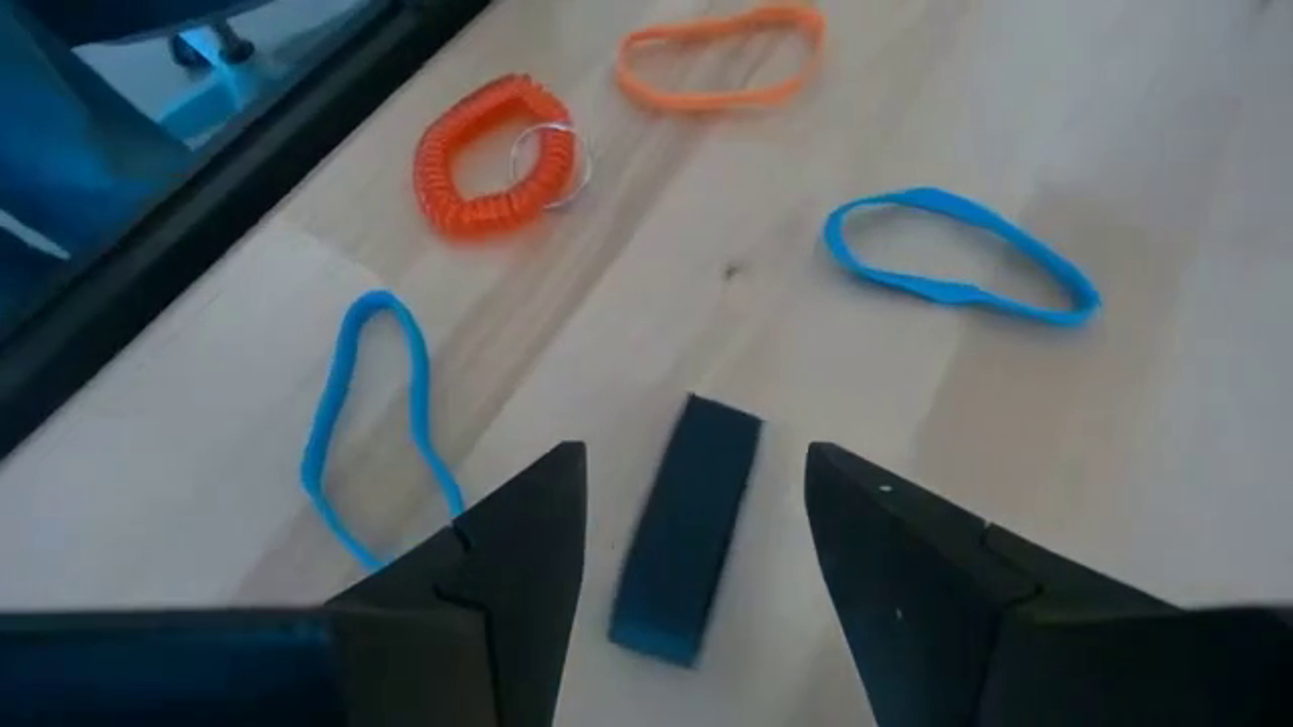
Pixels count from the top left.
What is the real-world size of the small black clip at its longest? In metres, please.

0.057

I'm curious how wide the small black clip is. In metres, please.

0.019

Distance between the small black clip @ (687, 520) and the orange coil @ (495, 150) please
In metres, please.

0.125

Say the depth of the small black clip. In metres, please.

0.142

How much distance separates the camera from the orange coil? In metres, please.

0.198

